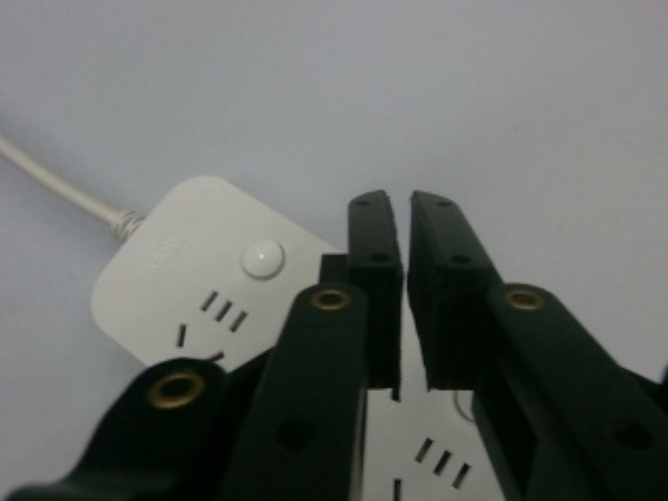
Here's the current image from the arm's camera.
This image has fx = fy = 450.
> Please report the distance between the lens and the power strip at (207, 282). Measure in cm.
16.1 centimetres
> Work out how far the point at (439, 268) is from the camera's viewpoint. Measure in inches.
3.2 inches
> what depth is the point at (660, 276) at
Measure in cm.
17.2 centimetres
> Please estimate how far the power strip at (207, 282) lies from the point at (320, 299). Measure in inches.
3.7 inches
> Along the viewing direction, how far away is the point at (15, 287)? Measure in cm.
20.4 centimetres
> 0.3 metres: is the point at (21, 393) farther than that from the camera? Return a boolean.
false
